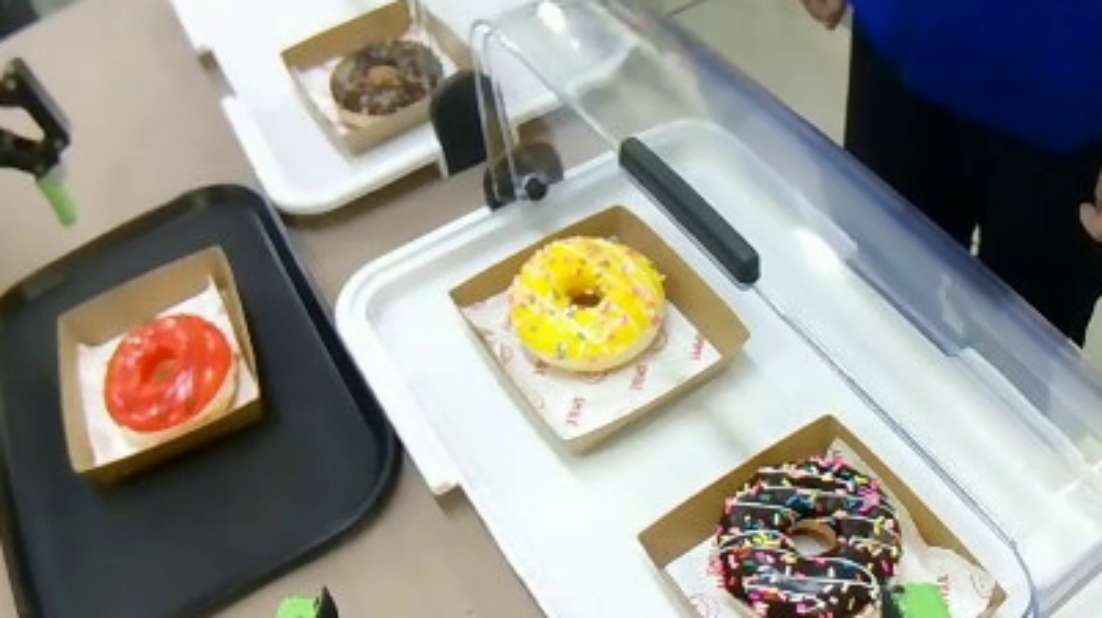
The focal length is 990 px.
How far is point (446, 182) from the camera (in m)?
0.72
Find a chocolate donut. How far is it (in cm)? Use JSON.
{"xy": [823, 498], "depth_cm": 49.0}
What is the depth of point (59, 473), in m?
0.56
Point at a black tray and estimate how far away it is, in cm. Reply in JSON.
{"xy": [119, 564], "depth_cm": 51.8}
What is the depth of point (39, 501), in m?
0.55
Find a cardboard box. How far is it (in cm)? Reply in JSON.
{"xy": [127, 306], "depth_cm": 63.5}
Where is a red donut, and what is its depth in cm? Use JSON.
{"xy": [169, 372], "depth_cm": 57.6}
